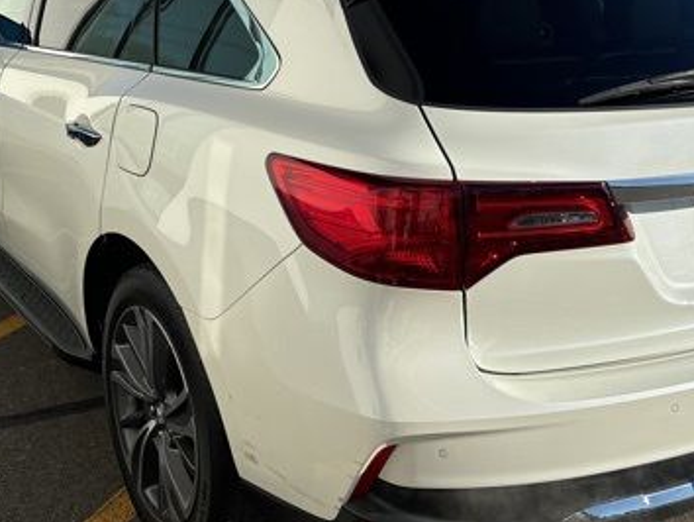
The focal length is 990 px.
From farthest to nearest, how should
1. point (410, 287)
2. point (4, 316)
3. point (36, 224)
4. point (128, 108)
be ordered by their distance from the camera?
1. point (4, 316)
2. point (36, 224)
3. point (128, 108)
4. point (410, 287)

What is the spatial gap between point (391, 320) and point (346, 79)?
21.3 inches

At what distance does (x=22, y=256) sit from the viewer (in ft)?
12.3

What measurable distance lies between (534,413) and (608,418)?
0.18 m

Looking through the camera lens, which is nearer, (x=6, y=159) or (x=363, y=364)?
(x=363, y=364)

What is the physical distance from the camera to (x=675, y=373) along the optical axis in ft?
7.11

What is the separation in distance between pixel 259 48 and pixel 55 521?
1614 millimetres

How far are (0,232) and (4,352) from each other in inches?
22.7

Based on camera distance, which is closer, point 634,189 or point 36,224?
point 634,189

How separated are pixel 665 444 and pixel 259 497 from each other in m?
0.92

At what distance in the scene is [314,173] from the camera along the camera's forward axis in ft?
6.78

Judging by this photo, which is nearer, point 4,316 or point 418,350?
point 418,350

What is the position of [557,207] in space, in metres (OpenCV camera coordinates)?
(0.43, -0.11, 1.98)

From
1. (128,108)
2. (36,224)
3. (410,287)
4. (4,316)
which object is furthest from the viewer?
(4,316)

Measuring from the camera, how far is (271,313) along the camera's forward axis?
2.13 metres

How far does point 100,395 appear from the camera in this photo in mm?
3895

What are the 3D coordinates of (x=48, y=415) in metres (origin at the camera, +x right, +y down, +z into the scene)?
(-1.10, 0.56, 3.74)

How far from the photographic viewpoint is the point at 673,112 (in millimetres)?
2149

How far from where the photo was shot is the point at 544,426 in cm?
202

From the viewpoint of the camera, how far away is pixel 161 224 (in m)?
2.52

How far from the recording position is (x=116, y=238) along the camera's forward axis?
2.85m

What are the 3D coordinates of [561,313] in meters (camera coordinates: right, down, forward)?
(0.44, 0.11, 2.04)

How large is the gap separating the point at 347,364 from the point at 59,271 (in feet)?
5.48
